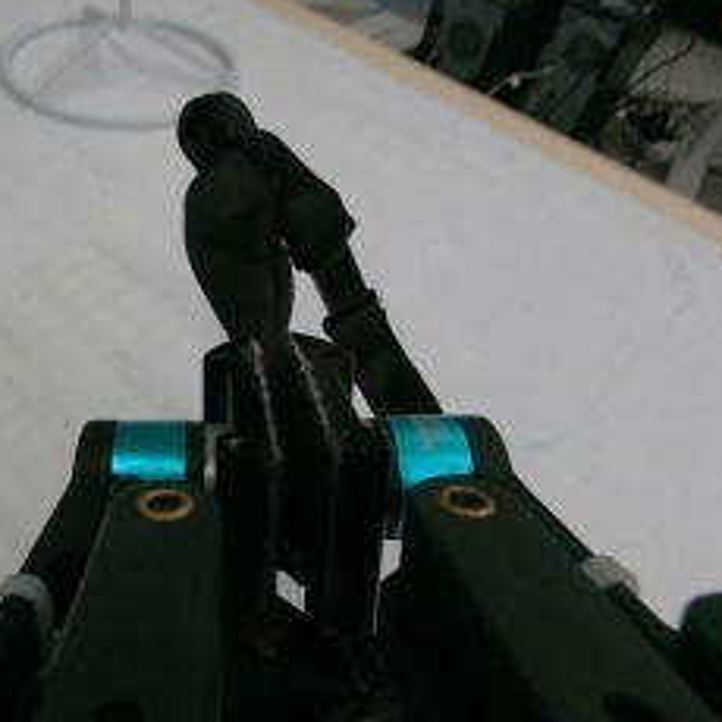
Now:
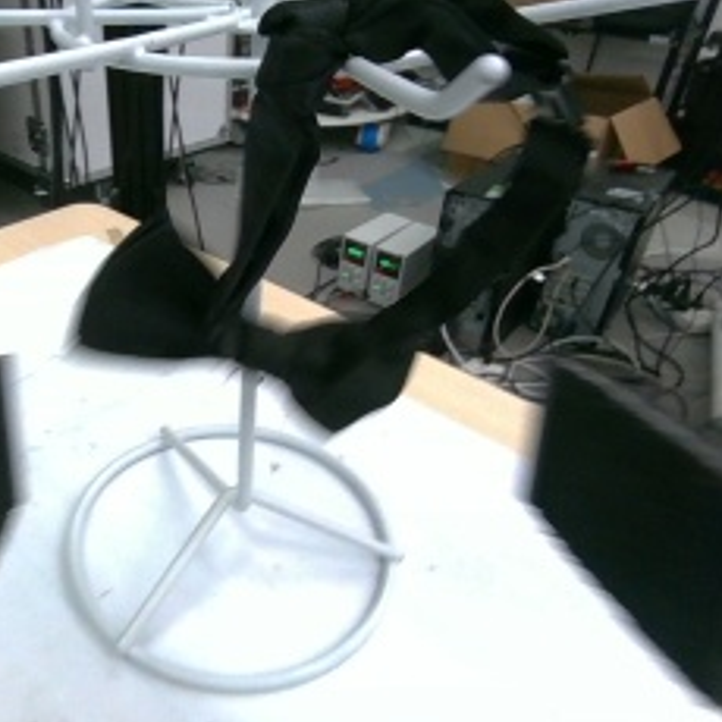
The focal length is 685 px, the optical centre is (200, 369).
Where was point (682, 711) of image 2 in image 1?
[393, 160]
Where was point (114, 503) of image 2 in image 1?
[39, 39]
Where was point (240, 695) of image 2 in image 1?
[103, 122]
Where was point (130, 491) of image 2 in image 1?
[52, 34]
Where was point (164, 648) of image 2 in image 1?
[57, 99]
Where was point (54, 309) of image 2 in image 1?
out of view
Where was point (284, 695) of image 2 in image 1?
[132, 125]
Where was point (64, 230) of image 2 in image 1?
out of view
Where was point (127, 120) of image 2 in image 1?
out of view
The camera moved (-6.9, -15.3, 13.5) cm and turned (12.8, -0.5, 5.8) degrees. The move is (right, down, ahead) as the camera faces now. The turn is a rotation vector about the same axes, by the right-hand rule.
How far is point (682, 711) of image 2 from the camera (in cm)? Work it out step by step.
Same point in image 1: (393, 160)
Lens distortion: small
With the camera's turn undone = (393, 160) rotated by (-12.8, 0.5, -5.8) degrees = (377, 301)
Disparity in y = 301 - 711 = -410 px
Pixels from centre = 301 - 369 = -68 px
Depth = (focal length * move down - pixels from centre * move ahead) / disparity = (685 * (-15.3) - (-68) * 13.5) / (-410) = (-10480.5 - (-918)) / (-410) = -9562.5 / (-410) = 23.3 cm
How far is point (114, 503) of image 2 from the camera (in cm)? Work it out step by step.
Same point in image 1: (39, 39)
Lens distortion: small
With the camera's turn undone = (39, 39) rotated by (-12.8, 0.5, -5.8) degrees = (34, 228)
Disparity in y = 228 - 503 = -275 px
Pixels from centre = 228 - 369 = -141 px
Depth = (focal length * move down - pixels from centre * move ahead) / disparity = (685 * (-15.3) - (-141) * 13.5) / (-275) = (-10480.5 - (-1903.5)) / (-275) = -8577 / (-275) = 31.2 cm
